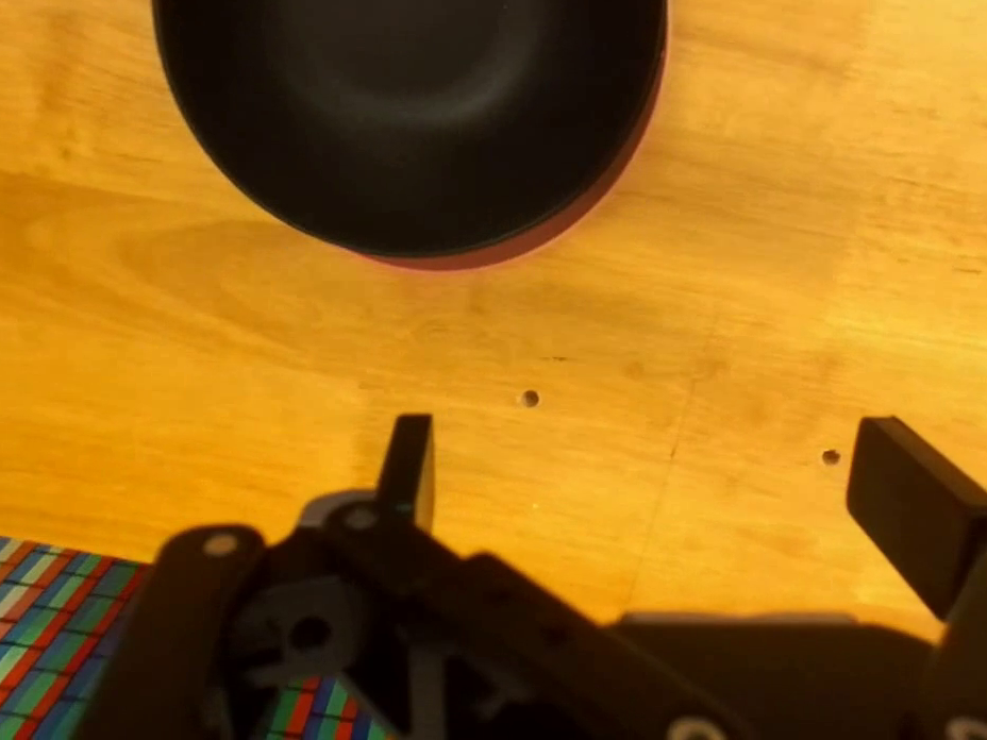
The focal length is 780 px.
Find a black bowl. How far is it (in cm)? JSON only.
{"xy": [419, 105], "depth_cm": 34.9}
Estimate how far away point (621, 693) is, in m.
0.073
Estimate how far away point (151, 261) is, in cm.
39.1
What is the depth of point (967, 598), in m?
0.091
